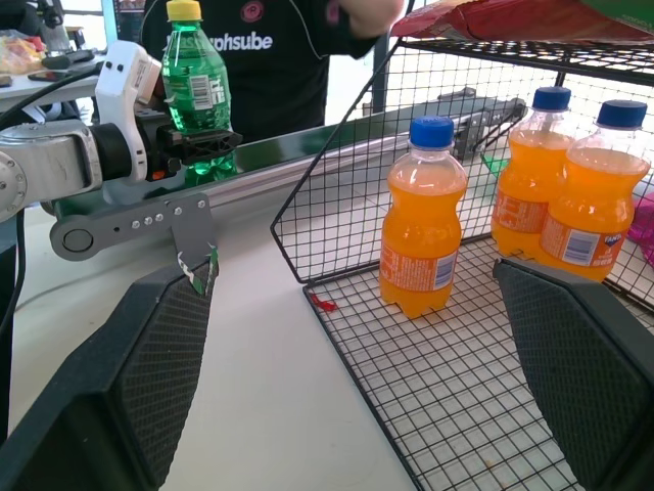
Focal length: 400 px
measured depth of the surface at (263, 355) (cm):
30.9
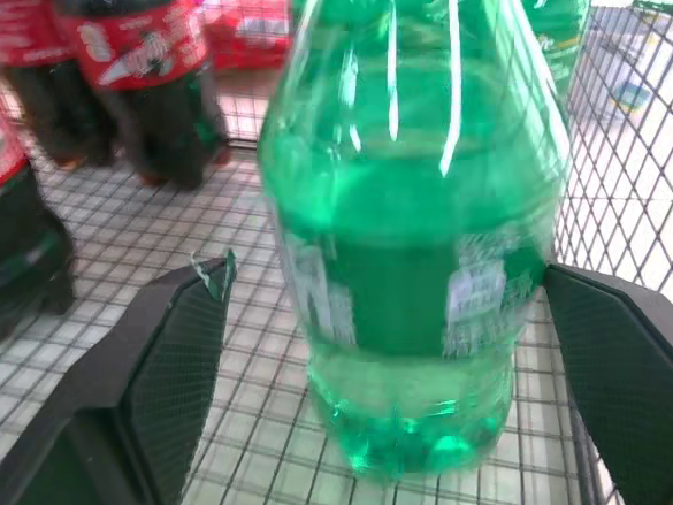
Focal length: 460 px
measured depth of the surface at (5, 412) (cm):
17.7
